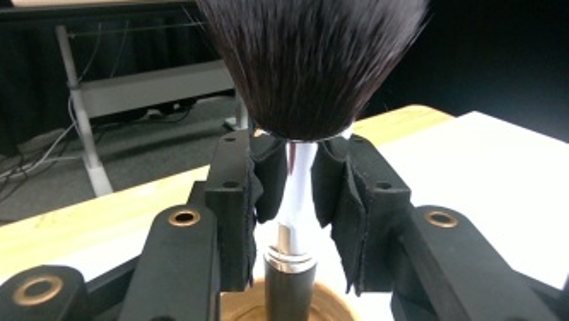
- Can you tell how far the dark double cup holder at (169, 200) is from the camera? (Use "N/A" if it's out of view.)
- N/A
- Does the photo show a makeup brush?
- yes
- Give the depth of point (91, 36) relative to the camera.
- ~59.1 inches
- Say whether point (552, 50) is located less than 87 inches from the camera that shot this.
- yes
